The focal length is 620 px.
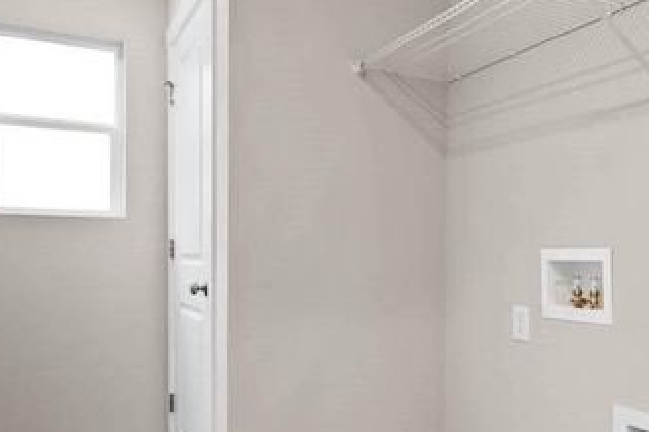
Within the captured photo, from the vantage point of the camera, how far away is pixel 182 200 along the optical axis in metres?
2.91

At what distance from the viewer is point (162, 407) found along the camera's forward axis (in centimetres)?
320

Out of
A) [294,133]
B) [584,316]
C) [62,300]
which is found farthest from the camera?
[62,300]

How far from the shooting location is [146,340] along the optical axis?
10.4 ft

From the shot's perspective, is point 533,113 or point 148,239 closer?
point 533,113

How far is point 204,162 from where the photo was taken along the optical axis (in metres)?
2.49

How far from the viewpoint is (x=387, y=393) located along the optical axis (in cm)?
241

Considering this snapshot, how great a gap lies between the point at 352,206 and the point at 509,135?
631 mm

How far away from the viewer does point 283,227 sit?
7.41 ft

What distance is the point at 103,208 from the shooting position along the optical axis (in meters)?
3.20

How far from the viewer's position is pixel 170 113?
3208 mm

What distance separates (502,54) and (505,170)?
1.44 feet

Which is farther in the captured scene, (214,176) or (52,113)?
(52,113)

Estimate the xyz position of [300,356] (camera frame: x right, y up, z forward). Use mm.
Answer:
(-84, -514, 2260)

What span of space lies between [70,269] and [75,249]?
98 mm

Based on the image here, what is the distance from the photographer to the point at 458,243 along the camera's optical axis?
97.3 inches

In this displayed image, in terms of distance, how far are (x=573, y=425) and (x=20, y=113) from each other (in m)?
2.76

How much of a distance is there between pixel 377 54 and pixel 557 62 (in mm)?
630

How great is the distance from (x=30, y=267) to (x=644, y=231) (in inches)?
102

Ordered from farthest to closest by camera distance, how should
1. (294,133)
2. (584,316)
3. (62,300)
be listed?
(62,300) → (294,133) → (584,316)

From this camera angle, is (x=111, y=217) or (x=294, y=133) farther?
(x=111, y=217)

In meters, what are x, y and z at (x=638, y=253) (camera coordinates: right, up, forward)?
(0.89, -0.11, 1.72)

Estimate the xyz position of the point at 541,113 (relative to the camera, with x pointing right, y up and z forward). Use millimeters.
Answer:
(734, 343, 2099)
